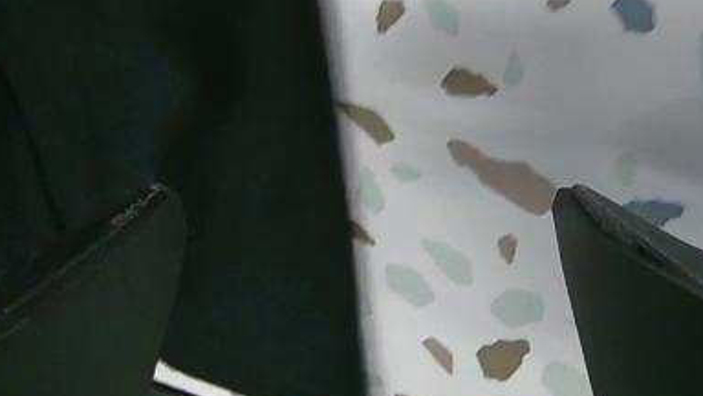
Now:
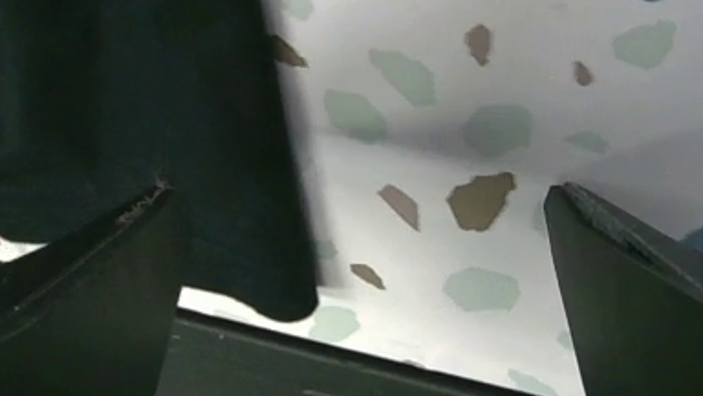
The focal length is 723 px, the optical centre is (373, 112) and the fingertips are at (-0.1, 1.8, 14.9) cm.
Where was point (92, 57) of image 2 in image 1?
[208, 220]
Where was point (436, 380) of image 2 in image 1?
out of view
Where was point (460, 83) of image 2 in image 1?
[491, 273]
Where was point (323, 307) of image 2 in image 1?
out of view
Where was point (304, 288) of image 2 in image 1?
out of view
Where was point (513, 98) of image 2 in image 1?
[531, 287]
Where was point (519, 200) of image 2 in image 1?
[532, 361]
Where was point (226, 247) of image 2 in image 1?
[292, 374]
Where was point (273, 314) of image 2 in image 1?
out of view
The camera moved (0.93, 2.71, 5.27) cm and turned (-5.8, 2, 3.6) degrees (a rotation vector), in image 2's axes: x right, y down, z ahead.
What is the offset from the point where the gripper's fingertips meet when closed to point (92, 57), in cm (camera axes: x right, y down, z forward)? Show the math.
Same point in image 1: (208, 220)
Lens distortion: small
Corrected for the turn = (208, 220) rotated by (5.8, -2, -3.6) degrees = (188, 158)
Parallax in y = 158 - 57 = 101 px
Pixels from centre = 158 - 112 = 46 px
Depth = (focal length × move down - pixels from centre × move ahead) / parallax = (723 × 2.71 - 46 × 5.27) / 101 = (1959.33 - 242.42) / 101 = 1716.91 / 101 = 17.0 cm
Right of the camera = (x - centre x) × depth / focal length = (92 - 373) × 17.0 / 723 = -6.6 cm
Down from the camera = (y - centre y) × depth / focal length = (57 - 112) × 17.0 / 723 = -1.3 cm
From the fingertips = (right, down, depth) - fingertips = (-6.6, -1.3, 17.0) - (-0.1, 1.8, 14.9) = (-6.5, -3.1, 2.1) cm
Would closing now pinch that exact spot? no
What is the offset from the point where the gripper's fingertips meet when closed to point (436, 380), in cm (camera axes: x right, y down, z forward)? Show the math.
Same point in image 1: out of view, so can't triangulate
Depth by eye ≈ 19.8 cm
Right of the camera = (x - centre x) × depth / focal length = (436 - 373) × 19.8 / 723 = 1.7 cm
Down from the camera = (y - centre y) × depth / focal length = (380 - 112) × 19.8 / 723 = 7.3 cm
From the fingertips = (right, down, depth) - fingertips = (1.7, 7.3, 19.8) - (-0.1, 1.8, 14.9) = (1.8, 5.5, 4.9) cm
Would closing now pinch that exact spot? no
